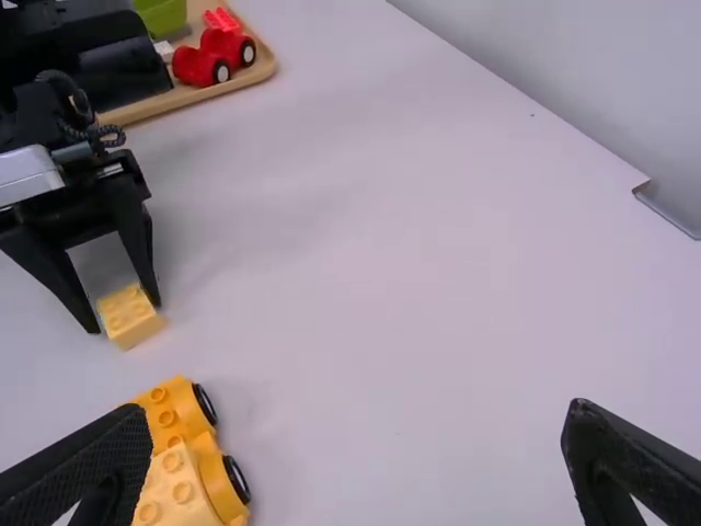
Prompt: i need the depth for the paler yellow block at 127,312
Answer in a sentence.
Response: That's 11.2 inches.

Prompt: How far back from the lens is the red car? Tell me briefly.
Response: Roughly 18.7 inches from the viewpoint.

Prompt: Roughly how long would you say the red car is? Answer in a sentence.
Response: It's 3.6 inches long.

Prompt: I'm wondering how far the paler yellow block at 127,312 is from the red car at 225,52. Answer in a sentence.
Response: The distance is about 13.0 inches.

